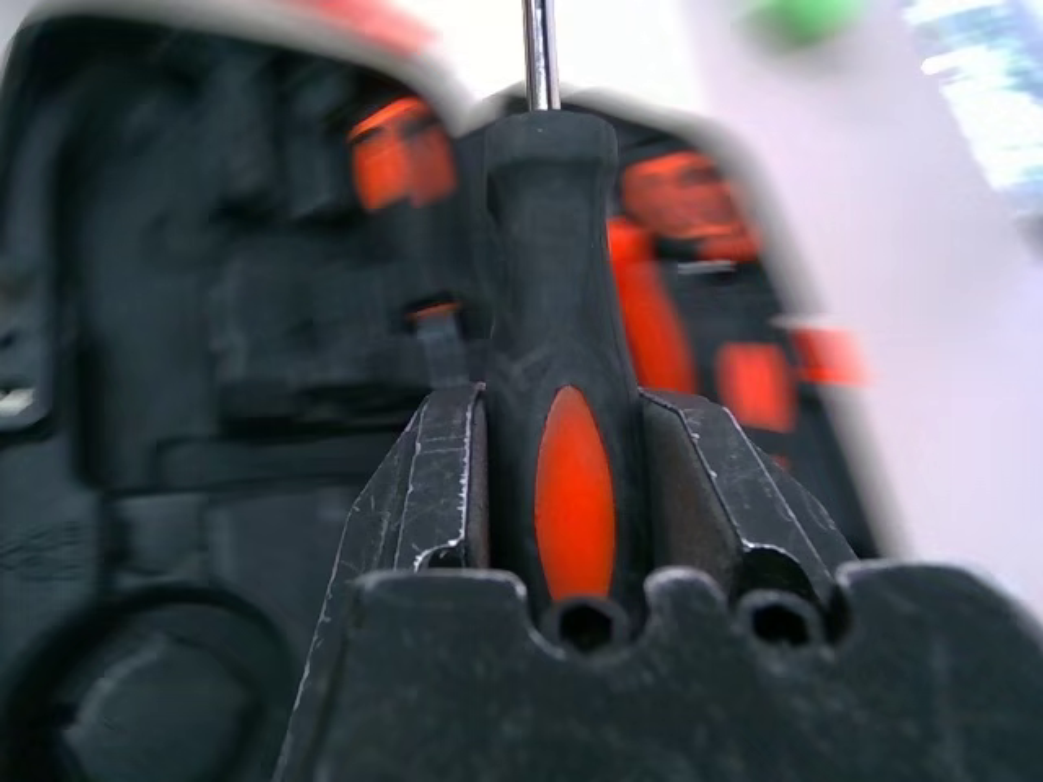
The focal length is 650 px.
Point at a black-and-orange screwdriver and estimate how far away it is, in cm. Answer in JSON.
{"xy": [566, 465], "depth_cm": 8.6}
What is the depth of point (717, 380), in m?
0.25
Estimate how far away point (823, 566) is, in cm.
6.0
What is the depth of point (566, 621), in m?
0.06
